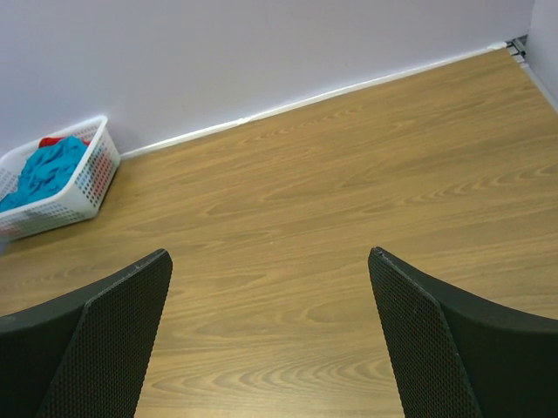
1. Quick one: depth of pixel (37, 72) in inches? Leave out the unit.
27.9
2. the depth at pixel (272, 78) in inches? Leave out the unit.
27.3
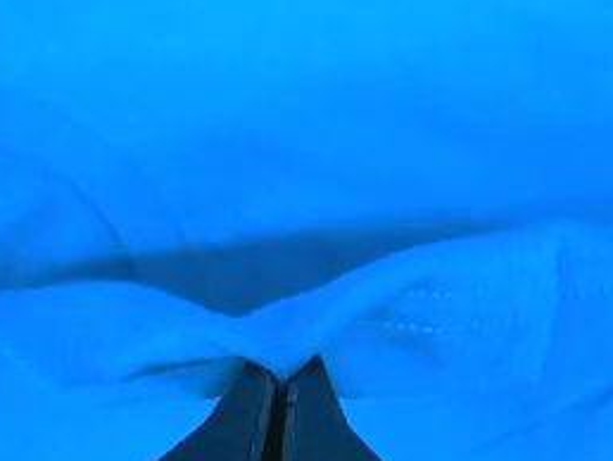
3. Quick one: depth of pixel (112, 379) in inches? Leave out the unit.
8.9
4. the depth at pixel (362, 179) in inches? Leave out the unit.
9.3
